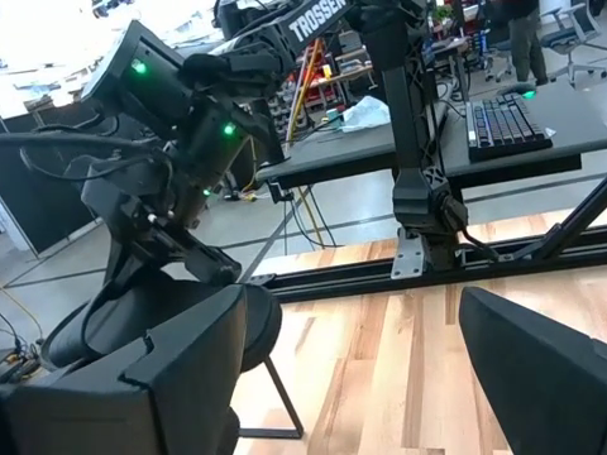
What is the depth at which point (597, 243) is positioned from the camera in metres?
0.567

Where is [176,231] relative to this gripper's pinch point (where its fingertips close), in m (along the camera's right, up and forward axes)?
(-0.122, 0.016, 0.243)

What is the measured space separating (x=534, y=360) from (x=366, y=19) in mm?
512

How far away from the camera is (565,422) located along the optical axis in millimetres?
66

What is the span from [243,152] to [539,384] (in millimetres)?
338

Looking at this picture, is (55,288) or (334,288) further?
(55,288)

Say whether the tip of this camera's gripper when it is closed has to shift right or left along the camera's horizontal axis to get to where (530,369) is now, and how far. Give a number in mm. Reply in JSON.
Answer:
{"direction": "right", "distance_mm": 29}

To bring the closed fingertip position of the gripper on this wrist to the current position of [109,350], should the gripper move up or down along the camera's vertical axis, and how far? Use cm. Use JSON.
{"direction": "down", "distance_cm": 8.2}

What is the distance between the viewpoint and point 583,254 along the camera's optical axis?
537 mm

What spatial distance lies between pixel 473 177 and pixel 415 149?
33.6 centimetres

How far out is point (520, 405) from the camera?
7.8cm

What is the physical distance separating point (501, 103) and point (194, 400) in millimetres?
1223

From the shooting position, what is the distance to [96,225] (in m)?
5.070

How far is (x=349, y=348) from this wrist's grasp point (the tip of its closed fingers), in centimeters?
48.5

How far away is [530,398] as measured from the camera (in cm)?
7.5

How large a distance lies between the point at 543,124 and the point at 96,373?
104.5cm

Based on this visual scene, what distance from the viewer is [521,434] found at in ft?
0.256

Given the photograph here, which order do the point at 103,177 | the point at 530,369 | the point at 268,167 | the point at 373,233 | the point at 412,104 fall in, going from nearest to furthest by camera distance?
the point at 530,369
the point at 103,177
the point at 412,104
the point at 268,167
the point at 373,233

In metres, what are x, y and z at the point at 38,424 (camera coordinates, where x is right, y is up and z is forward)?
(-0.024, -0.018, 0.038)

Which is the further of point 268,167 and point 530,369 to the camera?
point 268,167

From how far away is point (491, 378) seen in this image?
0.088 metres

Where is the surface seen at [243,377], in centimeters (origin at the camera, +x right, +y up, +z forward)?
(-8.6, -21.6, 59.2)

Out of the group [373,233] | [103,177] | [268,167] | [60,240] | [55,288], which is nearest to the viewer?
[103,177]

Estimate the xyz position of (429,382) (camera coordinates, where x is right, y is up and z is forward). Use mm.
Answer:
(146, -180, 469)

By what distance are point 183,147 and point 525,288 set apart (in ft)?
1.558

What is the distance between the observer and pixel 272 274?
80.7cm

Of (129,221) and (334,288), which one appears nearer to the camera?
(129,221)
